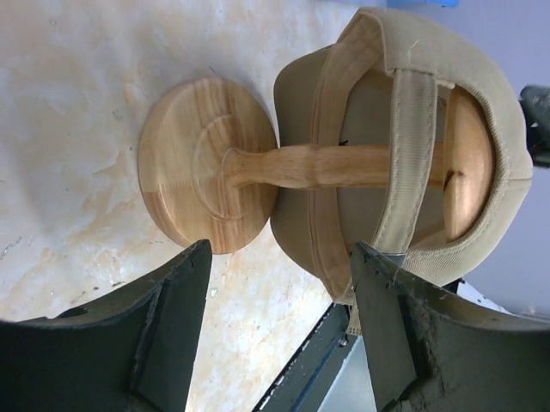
the point at (326, 182) depth from viewpoint ... 0.239 m
depth at the wooden stand located at (204, 164) ... 0.267 m
the point at (300, 388) observed depth ... 0.456 m
